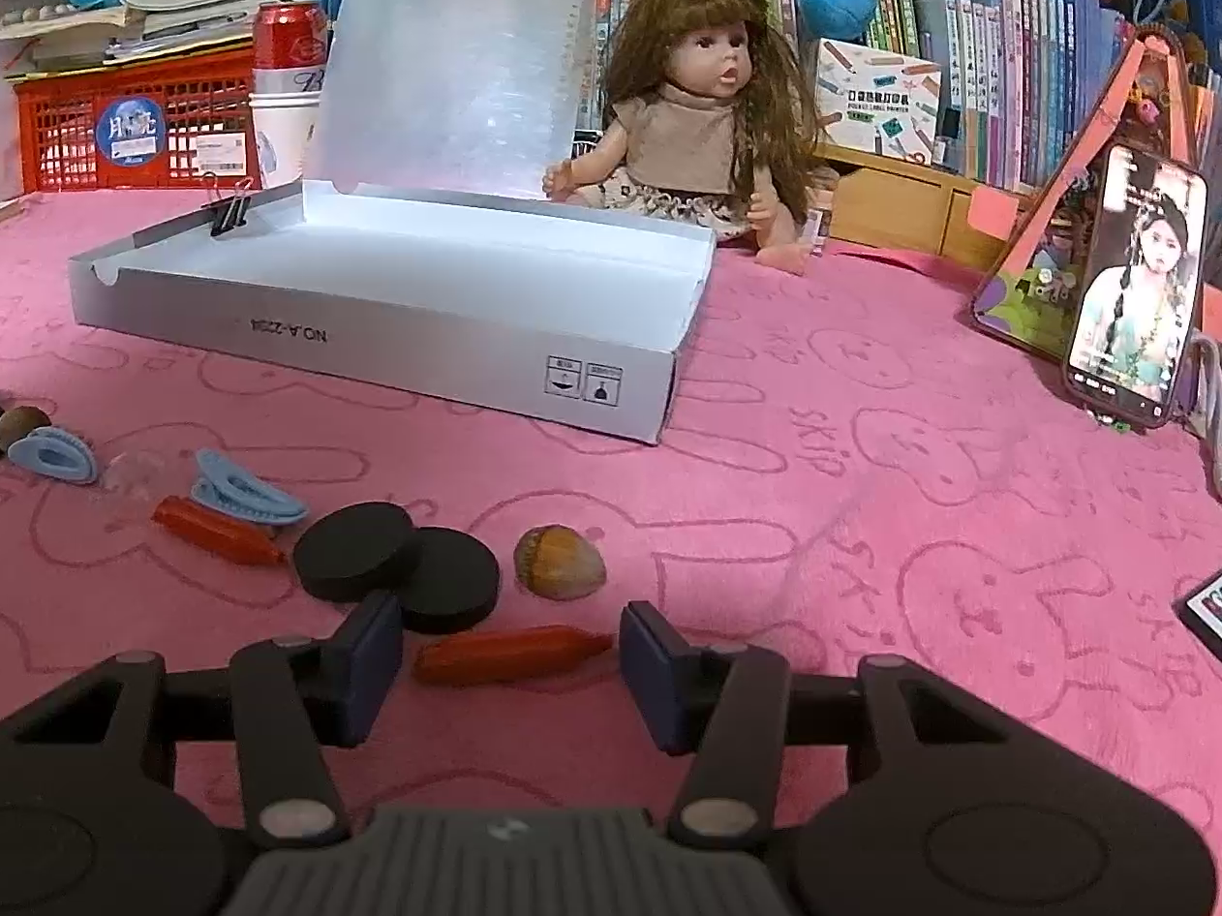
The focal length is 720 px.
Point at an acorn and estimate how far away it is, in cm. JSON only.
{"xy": [559, 565], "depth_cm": 17.9}
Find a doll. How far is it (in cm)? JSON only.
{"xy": [710, 141], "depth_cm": 50.3}
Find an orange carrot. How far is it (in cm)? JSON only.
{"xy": [241, 544], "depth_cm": 18.2}
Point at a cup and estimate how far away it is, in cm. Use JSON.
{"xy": [285, 115], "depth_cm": 55.6}
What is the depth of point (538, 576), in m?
0.180
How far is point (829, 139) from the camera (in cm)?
54.7
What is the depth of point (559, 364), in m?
0.249
